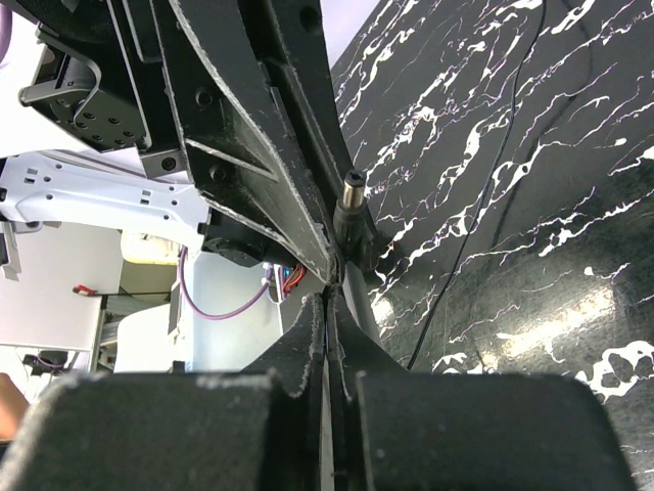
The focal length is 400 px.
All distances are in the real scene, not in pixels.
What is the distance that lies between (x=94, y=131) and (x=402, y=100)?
332 mm

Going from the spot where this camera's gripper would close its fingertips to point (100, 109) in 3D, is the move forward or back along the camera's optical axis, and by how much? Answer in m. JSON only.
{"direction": "forward", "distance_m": 0.080}

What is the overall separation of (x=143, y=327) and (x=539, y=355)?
1.330 m

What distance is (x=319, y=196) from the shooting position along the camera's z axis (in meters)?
0.120

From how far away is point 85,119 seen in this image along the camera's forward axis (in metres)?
0.238

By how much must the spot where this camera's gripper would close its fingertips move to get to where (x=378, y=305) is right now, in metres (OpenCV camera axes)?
(0.051, 0.039, 0.270)

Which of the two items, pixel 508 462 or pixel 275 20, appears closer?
pixel 508 462

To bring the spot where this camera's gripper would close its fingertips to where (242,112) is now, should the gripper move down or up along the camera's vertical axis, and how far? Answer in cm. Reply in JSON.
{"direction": "up", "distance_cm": 5.9}

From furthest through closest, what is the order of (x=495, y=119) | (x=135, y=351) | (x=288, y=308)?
(x=135, y=351)
(x=288, y=308)
(x=495, y=119)

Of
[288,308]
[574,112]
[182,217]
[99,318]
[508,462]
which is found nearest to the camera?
[508,462]

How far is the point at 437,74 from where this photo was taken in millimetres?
428

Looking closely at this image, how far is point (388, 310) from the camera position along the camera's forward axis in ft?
1.330

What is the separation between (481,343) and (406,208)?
162 millimetres

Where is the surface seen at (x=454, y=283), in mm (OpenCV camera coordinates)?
(108, 30, 349)

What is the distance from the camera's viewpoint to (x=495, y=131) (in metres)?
0.351

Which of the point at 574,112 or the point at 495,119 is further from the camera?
the point at 495,119

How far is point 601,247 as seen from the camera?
262 mm

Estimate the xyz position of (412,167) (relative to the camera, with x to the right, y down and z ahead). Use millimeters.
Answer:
(87, -88, 427)

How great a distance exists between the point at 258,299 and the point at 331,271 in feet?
1.672

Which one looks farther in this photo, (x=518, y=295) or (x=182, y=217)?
(x=182, y=217)

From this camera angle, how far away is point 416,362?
14.27 inches

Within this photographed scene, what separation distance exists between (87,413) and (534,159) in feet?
1.139

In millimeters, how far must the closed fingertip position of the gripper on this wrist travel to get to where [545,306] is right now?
205

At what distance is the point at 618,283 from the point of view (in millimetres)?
250

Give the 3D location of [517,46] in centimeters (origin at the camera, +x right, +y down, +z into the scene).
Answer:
(16.6, -18.1, 35.3)

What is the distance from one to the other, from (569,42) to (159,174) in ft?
1.075

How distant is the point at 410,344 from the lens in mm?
373
